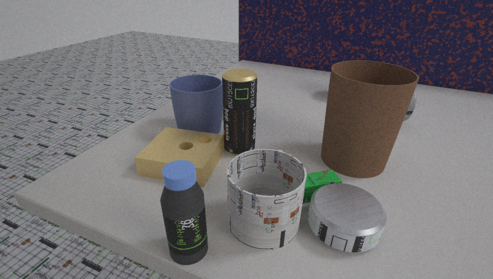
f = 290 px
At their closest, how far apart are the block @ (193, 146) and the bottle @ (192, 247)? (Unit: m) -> Approximately 0.08 m
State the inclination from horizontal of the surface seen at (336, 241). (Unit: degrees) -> Approximately 90 deg
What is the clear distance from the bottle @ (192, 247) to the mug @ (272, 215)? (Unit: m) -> Approximately 0.03 m
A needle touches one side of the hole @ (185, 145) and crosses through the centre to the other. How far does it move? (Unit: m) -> Approximately 0.02 m
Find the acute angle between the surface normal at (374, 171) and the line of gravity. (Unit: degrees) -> Approximately 87 deg
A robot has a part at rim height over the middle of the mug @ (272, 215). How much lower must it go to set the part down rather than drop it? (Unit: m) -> Approximately 0.07 m
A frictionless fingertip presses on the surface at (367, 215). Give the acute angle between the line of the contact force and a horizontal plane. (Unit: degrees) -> Approximately 90 deg
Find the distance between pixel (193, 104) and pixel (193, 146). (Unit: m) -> Approximately 0.08 m
